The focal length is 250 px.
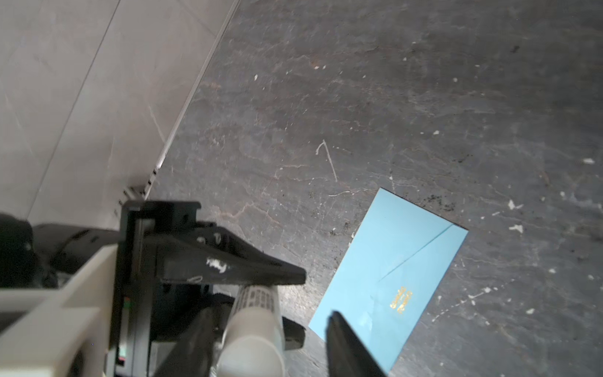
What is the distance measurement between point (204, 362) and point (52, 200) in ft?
2.227

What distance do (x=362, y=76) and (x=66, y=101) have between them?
0.564 m

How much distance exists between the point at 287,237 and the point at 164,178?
347mm

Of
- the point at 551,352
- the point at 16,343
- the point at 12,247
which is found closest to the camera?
the point at 16,343

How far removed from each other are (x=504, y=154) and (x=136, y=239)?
0.388m

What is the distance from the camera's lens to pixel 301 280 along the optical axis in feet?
0.465

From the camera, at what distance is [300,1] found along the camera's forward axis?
0.470m

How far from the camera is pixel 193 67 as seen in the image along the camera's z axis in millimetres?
608

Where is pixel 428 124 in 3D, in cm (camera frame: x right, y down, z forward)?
(16.9, -8.2, 35.8)

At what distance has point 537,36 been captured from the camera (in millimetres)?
328

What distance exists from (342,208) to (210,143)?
1.023ft

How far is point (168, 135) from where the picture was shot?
644 mm

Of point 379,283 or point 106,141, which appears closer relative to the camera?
point 379,283

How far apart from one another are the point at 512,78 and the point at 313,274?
1.143ft

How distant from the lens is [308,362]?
14.79 inches

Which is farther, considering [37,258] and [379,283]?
[379,283]

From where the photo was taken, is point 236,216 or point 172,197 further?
point 172,197

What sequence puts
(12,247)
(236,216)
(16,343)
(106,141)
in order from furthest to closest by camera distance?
(106,141), (236,216), (12,247), (16,343)

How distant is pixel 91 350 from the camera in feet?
0.232

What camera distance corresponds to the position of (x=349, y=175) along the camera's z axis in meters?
0.389

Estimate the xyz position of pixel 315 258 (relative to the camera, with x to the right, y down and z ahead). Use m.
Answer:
(0.017, 0.101, 0.393)

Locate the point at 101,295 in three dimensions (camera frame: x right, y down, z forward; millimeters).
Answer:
(-94, 47, 106)

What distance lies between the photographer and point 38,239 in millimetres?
136
